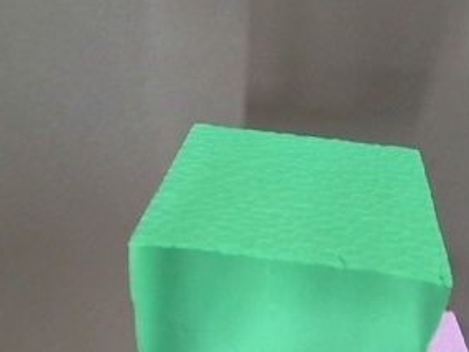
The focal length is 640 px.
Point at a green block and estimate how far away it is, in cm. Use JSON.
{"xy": [292, 273], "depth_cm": 11.3}
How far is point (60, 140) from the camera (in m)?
0.223
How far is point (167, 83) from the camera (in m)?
0.216
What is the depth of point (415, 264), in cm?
11.8
